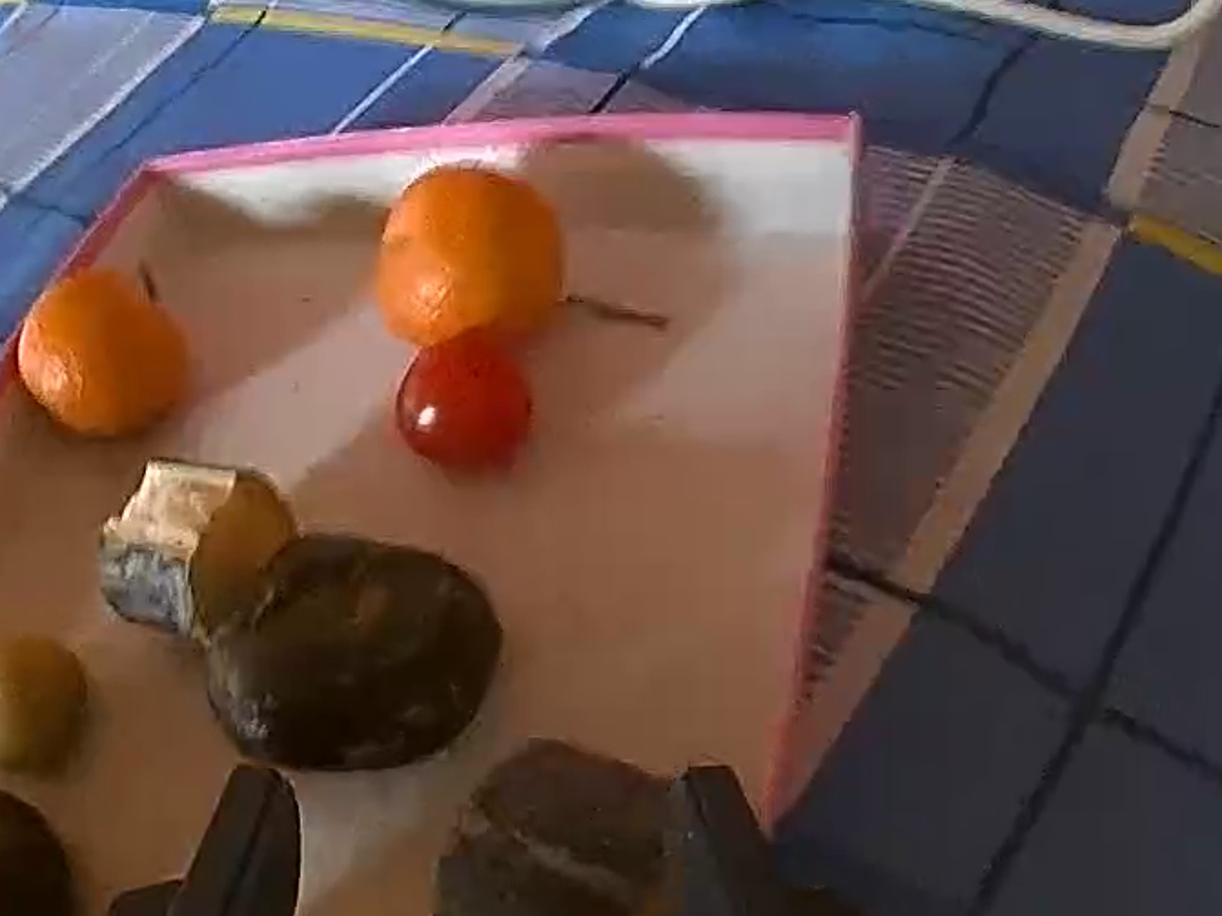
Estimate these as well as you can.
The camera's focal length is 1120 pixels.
**Question:** Is it true that the cherry tomato at (465, 405) is closer to the camera than the dark chunk?
[1] yes
[2] no
**Answer:** 2

**Question:** Would the dark chunk lead if the dark chunk and the cherry tomato at (465, 405) got reeled in toward the camera together?
[1] yes
[2] no
**Answer:** 1

**Question:** If you crop this photo from the top edge downward, is the cherry tomato at (465, 405) the last of the two to be cut away, compared with the dark chunk?
[1] yes
[2] no
**Answer:** 2

